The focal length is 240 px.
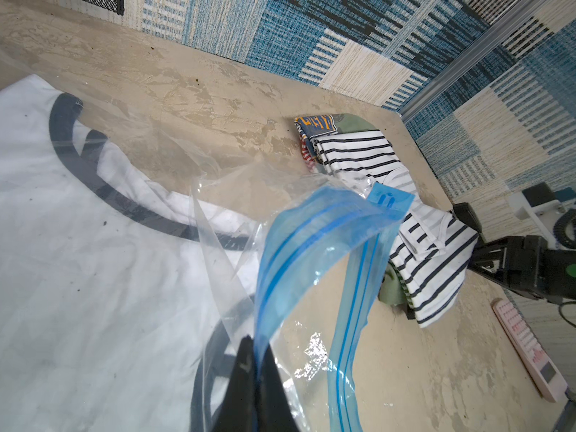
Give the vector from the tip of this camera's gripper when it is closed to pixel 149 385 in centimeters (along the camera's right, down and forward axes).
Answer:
(-9.6, 7.8, 8.4)

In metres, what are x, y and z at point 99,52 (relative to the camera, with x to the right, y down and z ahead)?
(-0.260, -0.212, 0.294)

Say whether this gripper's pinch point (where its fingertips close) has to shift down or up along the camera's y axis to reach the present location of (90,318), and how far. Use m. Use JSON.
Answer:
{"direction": "down", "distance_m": 0.029}

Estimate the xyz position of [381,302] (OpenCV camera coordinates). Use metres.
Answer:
(0.134, 0.119, 0.381)

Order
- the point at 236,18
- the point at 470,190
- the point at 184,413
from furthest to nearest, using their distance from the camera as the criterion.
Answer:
1. the point at 470,190
2. the point at 236,18
3. the point at 184,413

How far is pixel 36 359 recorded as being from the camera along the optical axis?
0.15m

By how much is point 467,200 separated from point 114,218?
802 millimetres

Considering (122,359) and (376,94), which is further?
(376,94)

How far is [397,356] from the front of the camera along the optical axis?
352 mm

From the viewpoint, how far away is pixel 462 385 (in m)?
0.40

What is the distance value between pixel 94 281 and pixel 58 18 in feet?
1.16

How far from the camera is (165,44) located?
368 millimetres

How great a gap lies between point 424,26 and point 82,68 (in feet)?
2.22

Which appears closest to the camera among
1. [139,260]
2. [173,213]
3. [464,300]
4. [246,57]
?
[139,260]

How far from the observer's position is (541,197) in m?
0.41

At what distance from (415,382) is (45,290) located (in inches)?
16.82

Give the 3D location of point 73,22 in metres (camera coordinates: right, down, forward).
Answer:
(-0.300, -0.254, 0.292)

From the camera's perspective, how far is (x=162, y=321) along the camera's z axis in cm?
20.2

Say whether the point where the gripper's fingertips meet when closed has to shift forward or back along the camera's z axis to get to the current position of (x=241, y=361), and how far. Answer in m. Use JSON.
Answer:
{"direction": "back", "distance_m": 0.017}

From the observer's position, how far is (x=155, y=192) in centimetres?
25.1

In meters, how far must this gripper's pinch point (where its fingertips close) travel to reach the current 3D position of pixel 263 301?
0.02

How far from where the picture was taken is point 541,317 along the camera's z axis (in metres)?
0.61

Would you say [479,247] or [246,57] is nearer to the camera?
[479,247]

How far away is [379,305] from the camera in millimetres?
376

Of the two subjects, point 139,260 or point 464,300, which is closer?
point 139,260

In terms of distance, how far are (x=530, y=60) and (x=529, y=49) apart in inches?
0.88

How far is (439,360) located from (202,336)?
35.9cm
